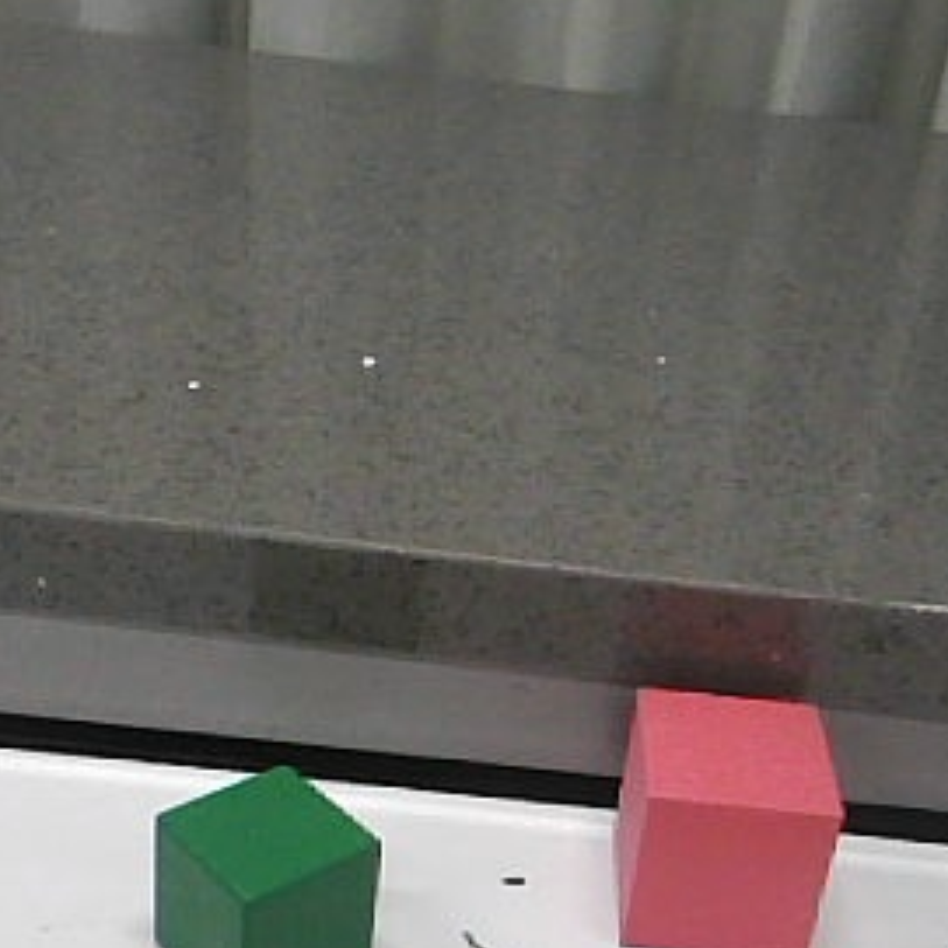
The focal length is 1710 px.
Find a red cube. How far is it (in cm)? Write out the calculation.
Pixel: (729, 820)
Edge pixels: (621, 815), (837, 837)
Span in pixels = √((837 - 621)² + (837 - 815)²) = 217 px
True span ≈ 6.6 cm
Distance = focal length · true span / span in pixels = 1710 · 6.6 / 217 = 52.0 cm
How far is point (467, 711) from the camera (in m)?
0.587
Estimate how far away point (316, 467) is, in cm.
59.3
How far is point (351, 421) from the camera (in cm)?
62.8
